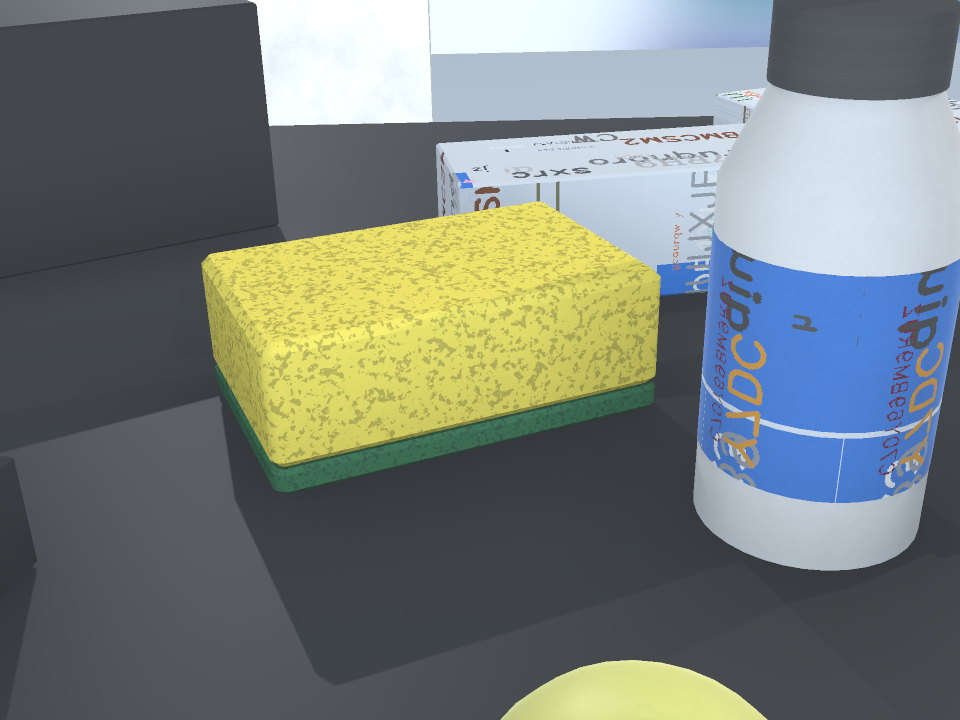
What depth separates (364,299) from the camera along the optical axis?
0.801 feet

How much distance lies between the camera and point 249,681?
18.7 centimetres

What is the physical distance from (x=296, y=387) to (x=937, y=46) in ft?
0.435

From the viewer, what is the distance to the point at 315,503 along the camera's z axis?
9.27 inches

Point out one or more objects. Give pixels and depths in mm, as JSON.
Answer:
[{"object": "bottle", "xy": [833, 287], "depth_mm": 187}]

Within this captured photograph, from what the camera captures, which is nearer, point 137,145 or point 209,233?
point 137,145

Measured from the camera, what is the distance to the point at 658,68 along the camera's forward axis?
4321mm

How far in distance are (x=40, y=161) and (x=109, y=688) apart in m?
0.211

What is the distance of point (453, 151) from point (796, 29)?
166 mm

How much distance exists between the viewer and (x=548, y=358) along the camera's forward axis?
25.2 cm

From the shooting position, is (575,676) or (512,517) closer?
(575,676)

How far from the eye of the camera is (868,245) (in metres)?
0.183

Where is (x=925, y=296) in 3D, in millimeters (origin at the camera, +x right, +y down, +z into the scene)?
(75, -11, 189)

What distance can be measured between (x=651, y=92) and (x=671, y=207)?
149.02 inches

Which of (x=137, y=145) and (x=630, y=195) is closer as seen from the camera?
(x=630, y=195)

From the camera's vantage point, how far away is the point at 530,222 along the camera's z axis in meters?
0.288

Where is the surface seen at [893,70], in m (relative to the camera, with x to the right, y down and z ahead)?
(0.065, -0.046, 0.178)

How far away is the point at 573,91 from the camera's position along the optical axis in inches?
157.28
